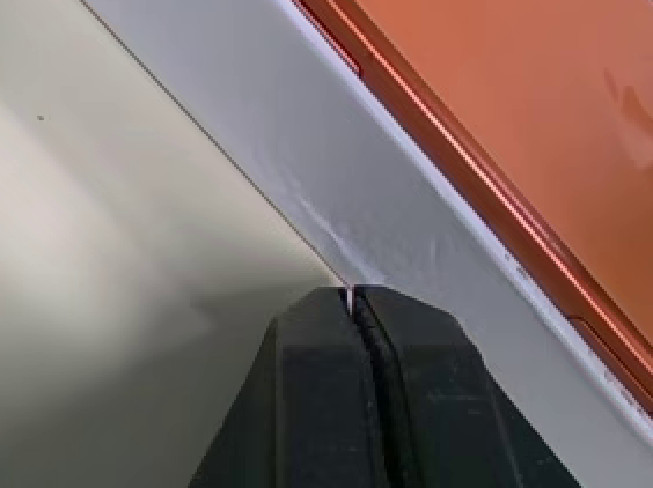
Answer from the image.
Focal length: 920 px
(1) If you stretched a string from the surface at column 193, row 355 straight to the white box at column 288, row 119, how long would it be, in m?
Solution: 0.027 metres
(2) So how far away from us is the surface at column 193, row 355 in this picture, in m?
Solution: 0.095 metres
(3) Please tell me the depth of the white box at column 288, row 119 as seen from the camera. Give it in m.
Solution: 0.098 metres
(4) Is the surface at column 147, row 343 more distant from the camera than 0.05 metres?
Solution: Yes
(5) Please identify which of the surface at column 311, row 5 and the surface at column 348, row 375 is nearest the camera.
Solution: The surface at column 348, row 375
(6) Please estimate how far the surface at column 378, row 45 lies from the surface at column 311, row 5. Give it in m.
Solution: 0.008 metres
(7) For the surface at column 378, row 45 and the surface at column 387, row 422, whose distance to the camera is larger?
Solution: The surface at column 378, row 45
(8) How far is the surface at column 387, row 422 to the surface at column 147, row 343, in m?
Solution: 0.031 metres
